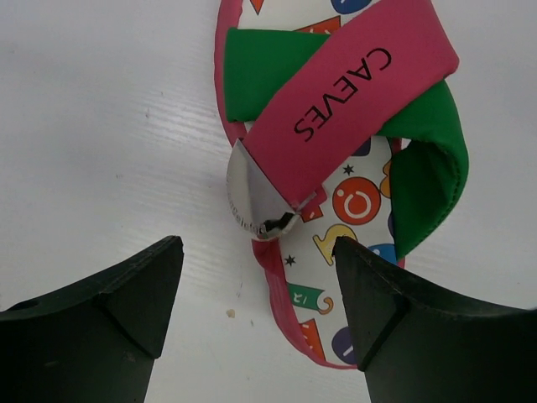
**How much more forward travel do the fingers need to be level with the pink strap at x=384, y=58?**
Something like 4.1cm.

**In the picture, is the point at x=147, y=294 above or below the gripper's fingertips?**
The point at x=147, y=294 appears below the gripper's fingertips in the picture.

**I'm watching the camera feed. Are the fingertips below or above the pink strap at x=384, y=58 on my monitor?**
In the image, the fingertips are below the pink strap at x=384, y=58.

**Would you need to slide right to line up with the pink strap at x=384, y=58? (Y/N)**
Y.

